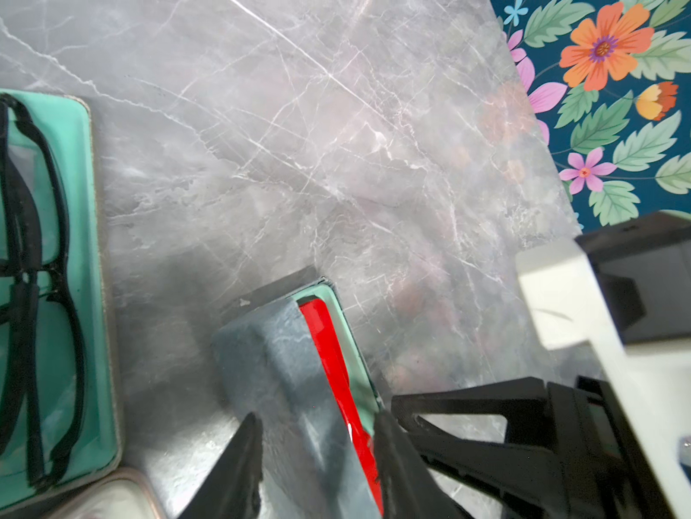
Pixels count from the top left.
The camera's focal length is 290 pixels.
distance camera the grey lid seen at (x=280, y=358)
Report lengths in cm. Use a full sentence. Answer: From the viewpoint of this photo, the grey lid seen at (x=280, y=358) is 9.7cm away.
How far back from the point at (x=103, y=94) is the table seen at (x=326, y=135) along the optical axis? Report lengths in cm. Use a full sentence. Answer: Relative to the camera, the table seen at (x=326, y=135) is deeper than the point at (x=103, y=94) by 7.4cm.
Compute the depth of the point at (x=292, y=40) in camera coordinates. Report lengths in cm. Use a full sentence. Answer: The distance between the lens and the point at (x=292, y=40) is 22.9cm.
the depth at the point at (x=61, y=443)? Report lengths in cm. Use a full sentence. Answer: From where the picture was taken, the point at (x=61, y=443) is about 10.8cm away.
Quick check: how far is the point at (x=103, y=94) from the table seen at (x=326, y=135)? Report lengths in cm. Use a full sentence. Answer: The real-world distance between the point at (x=103, y=94) and the table seen at (x=326, y=135) is approximately 14.1cm.
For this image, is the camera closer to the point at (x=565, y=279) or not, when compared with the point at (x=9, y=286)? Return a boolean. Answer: true
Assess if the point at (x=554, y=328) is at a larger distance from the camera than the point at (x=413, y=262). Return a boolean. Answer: false
